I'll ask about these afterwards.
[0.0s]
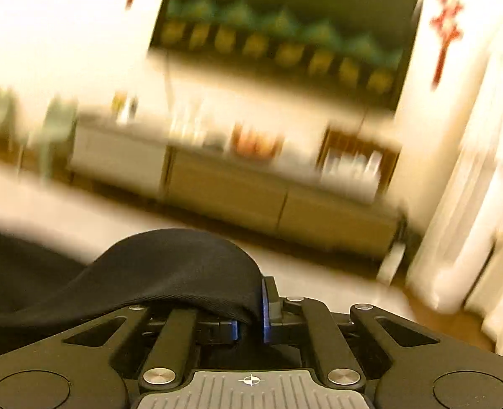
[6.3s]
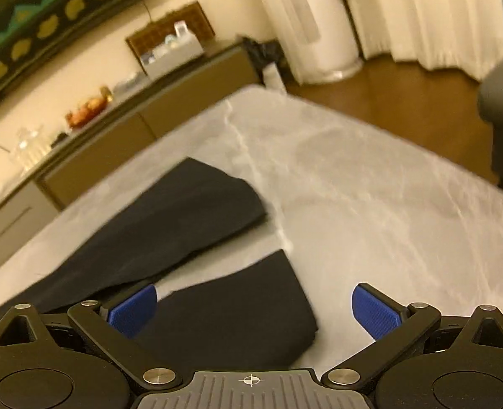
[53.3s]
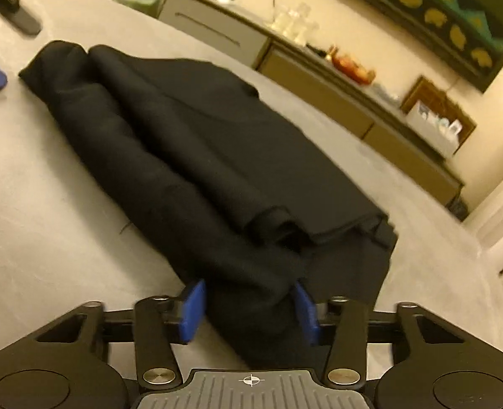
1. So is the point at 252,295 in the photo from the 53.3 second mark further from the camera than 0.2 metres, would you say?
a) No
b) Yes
a
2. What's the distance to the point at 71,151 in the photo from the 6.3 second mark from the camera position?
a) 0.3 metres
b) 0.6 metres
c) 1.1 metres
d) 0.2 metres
c
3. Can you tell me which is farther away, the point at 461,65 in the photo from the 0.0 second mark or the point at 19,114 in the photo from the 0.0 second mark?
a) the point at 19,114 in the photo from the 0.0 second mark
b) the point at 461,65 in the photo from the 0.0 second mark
a
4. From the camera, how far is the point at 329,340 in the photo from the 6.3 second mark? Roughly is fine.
0.2 metres
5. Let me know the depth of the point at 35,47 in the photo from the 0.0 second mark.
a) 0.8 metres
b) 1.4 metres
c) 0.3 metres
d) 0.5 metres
b
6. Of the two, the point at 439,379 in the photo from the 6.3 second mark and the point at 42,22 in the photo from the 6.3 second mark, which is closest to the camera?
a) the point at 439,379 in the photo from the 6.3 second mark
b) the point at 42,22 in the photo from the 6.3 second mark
a
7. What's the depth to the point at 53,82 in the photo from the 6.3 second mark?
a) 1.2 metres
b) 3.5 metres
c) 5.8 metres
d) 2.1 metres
a
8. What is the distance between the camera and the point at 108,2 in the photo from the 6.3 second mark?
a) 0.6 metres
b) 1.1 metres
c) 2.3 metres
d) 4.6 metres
b
